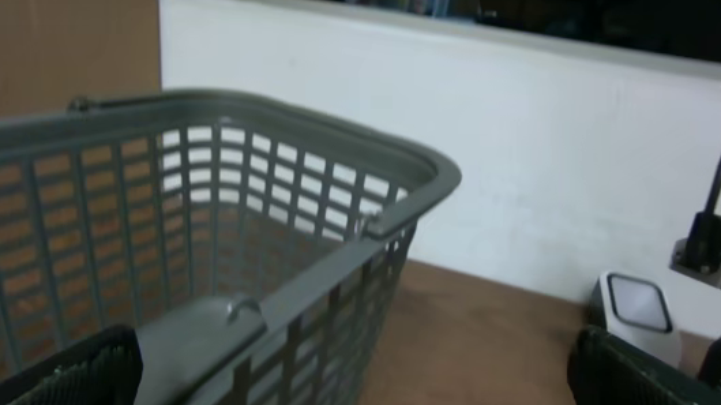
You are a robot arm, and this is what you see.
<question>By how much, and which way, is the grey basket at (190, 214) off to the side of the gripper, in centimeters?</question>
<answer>left 18.0</answer>
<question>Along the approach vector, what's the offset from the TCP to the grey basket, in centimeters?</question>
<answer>35.7</answer>
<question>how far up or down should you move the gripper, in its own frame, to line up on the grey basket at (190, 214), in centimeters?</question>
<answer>down 16.5</answer>
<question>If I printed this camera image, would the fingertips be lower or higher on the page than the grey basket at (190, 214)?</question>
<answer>lower</answer>
